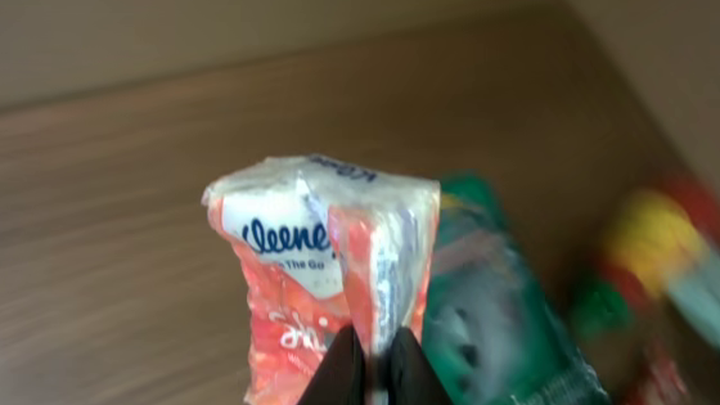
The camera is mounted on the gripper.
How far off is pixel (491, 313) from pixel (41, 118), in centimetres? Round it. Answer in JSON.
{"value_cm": 37}
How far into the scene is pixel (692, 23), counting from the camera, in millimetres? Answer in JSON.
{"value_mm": 415}
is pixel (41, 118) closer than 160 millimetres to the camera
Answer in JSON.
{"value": false}
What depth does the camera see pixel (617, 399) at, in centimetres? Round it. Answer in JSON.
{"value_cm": 33}
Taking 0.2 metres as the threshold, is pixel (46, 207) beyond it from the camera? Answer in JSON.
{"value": true}
